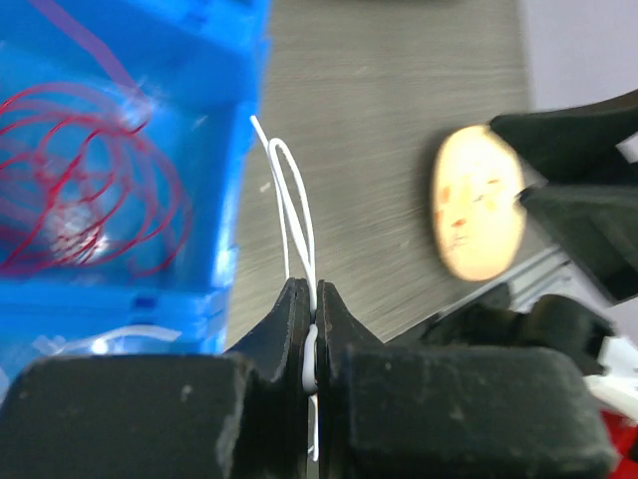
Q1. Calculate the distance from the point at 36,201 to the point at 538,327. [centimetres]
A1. About 46.0 cm.

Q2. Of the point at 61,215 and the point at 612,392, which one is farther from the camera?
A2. The point at 612,392.

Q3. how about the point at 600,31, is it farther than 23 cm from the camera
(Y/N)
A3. Y

